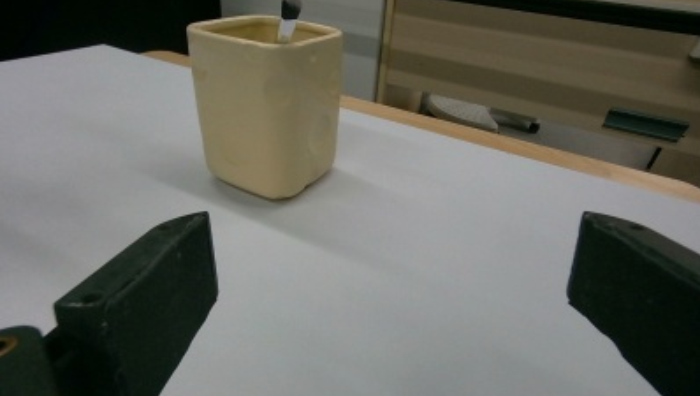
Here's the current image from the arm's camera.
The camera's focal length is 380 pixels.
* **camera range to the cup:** 23.1 cm.
